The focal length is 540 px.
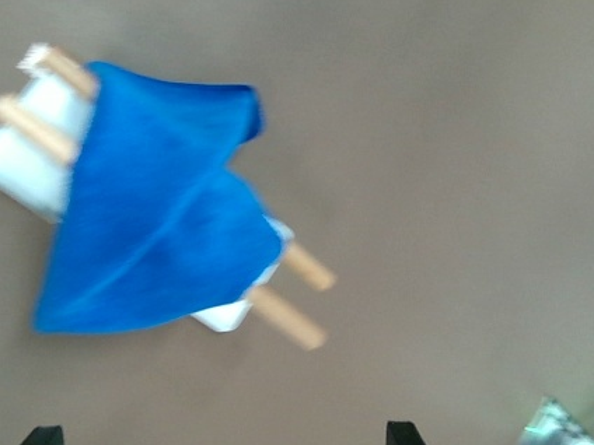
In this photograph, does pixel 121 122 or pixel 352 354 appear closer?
pixel 121 122

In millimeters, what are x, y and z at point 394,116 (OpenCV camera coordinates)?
(93, -103, 535)

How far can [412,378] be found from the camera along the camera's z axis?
0.567m

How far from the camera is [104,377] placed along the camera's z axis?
419 mm

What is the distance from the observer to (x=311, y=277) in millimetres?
388

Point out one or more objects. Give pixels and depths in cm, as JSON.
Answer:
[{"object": "rack", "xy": [18, 164], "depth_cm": 37.9}, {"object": "towel", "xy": [153, 212], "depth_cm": 29.2}]

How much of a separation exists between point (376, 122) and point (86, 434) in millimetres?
374

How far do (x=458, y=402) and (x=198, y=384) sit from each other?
0.303 m

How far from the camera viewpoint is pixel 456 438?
1.974 ft

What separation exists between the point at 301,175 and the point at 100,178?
23.8cm

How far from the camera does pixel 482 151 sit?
23.29 inches

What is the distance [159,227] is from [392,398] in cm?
36.2

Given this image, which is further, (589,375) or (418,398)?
(589,375)

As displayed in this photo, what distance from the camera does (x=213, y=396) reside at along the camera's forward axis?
0.465 meters

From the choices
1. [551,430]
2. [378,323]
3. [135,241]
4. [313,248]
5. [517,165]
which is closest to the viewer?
[135,241]

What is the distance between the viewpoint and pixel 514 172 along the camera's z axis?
616 millimetres

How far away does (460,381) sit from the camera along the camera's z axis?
600 millimetres

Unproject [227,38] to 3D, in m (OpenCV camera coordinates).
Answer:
(-0.058, -0.153, 0.450)
